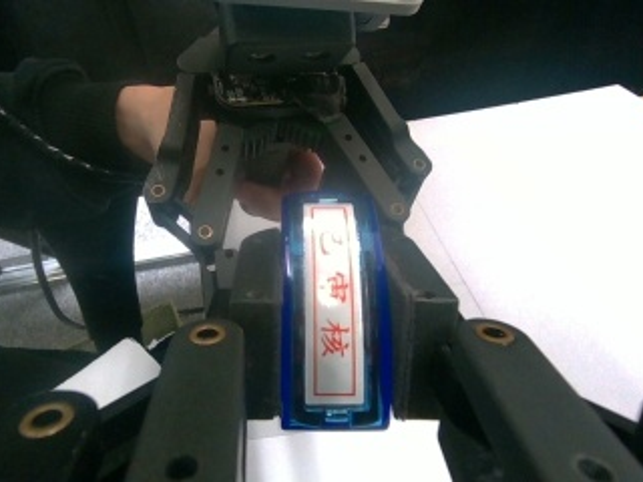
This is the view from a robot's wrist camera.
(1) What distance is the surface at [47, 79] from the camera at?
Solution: It's about 9.8 inches away.
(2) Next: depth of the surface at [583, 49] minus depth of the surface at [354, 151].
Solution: About 37.2 inches.
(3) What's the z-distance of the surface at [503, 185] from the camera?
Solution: It's roughly 16.5 inches from the lens.
